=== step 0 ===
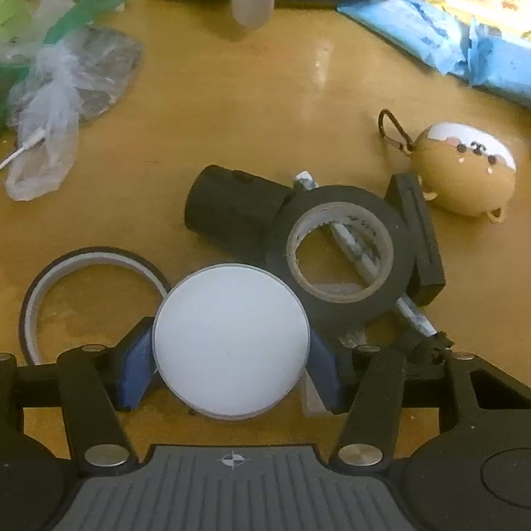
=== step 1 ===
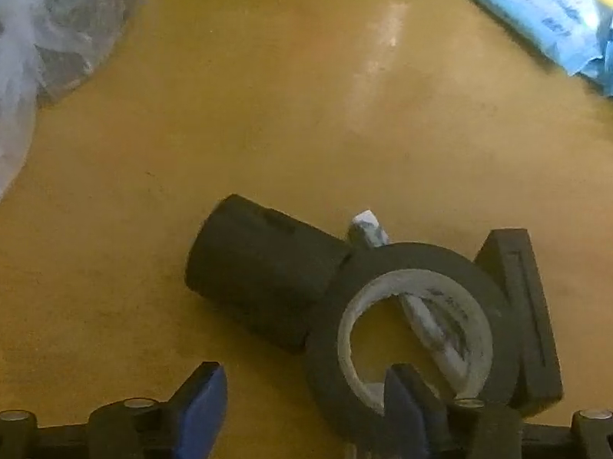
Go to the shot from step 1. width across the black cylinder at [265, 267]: 46 mm
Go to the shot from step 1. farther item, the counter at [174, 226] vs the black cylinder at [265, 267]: The counter
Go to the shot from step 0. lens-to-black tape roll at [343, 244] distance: 225 mm
